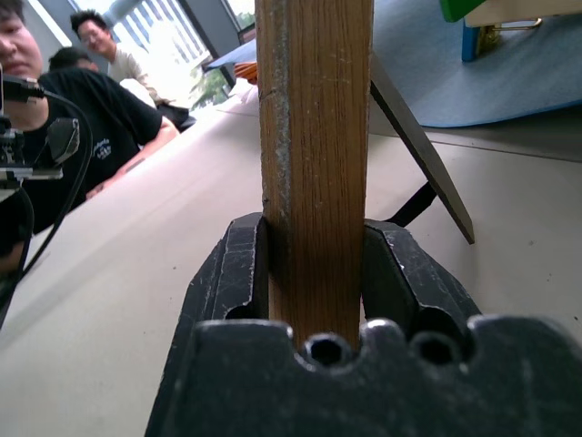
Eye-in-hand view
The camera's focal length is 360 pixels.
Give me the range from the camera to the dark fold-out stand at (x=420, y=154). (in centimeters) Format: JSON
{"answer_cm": 13.7}
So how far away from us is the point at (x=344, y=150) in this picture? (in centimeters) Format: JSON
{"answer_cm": 9.4}
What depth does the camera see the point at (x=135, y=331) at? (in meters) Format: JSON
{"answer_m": 0.272}
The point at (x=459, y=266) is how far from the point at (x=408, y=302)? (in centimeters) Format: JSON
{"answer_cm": 12.4}
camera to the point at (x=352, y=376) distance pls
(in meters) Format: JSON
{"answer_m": 0.055}
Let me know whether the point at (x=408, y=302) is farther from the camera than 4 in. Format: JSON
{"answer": false}
